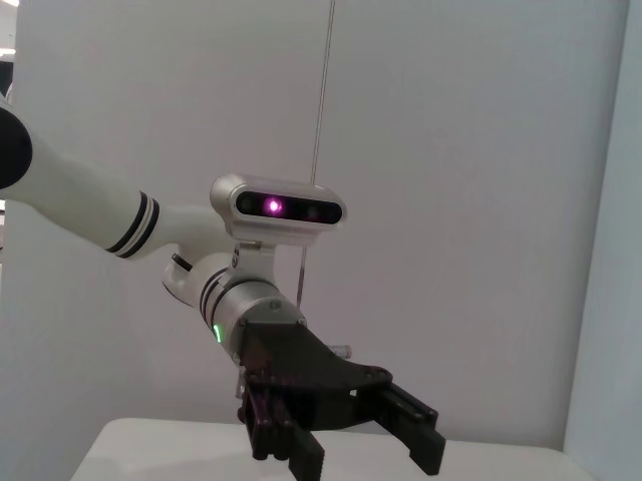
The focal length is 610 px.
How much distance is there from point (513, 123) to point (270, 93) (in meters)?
0.296

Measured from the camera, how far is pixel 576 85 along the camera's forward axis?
74.2 centimetres

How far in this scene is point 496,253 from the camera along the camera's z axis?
2.506 feet

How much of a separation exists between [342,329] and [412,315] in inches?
3.56

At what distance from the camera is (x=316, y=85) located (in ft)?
2.362

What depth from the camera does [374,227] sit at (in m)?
0.747

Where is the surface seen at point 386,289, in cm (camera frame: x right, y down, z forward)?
(7.4, 5.9, 75.8)

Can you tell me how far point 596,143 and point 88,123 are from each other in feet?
1.995

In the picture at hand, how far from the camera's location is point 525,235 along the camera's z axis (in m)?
0.764

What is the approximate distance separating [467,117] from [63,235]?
503mm

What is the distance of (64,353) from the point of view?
2.434ft

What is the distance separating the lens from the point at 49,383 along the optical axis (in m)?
0.746

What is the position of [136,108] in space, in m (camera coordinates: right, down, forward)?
(-0.223, -0.156, 0.713)

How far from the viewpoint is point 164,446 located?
2.175 ft

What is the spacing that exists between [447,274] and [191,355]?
0.335 metres

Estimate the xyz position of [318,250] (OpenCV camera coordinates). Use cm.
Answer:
(-1.1, 1.0, 74.3)

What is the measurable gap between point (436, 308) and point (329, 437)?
0.678 feet

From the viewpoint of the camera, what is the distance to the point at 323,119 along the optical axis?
2.382ft
